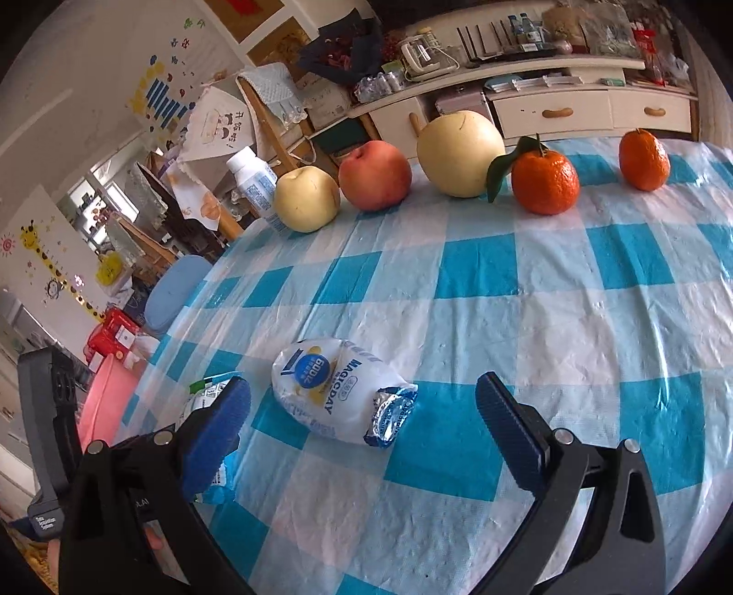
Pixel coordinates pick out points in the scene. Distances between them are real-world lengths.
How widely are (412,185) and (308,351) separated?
0.22 m

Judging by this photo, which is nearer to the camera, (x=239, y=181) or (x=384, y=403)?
(x=384, y=403)

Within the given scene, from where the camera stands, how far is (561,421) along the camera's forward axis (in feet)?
0.31

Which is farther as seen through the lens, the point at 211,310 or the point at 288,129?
the point at 288,129

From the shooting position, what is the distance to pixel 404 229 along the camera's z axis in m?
0.25

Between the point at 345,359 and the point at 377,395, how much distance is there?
0.114 ft

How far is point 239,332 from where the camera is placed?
273mm

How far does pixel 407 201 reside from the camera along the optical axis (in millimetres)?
277

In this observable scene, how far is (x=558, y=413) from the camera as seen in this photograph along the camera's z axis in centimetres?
9.7

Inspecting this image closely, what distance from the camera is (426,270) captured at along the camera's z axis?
200 mm

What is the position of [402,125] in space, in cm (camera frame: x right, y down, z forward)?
(18.2, -78.8, 108.9)

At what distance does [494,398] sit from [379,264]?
157mm

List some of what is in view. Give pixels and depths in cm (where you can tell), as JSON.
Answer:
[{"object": "pink basin", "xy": [108, 403]}, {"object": "blue chair seat", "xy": [177, 291], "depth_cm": 66.5}, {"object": "red apple", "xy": [376, 174], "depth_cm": 25.1}]

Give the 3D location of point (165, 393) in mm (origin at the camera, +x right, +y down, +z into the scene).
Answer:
(-247, 119, 274)

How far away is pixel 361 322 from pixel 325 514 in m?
0.13

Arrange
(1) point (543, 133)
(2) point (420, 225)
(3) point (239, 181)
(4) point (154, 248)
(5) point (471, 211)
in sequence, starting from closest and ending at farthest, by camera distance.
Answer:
1. (5) point (471, 211)
2. (2) point (420, 225)
3. (3) point (239, 181)
4. (1) point (543, 133)
5. (4) point (154, 248)

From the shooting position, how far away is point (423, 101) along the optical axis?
3.249ft

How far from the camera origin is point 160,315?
61.9 cm
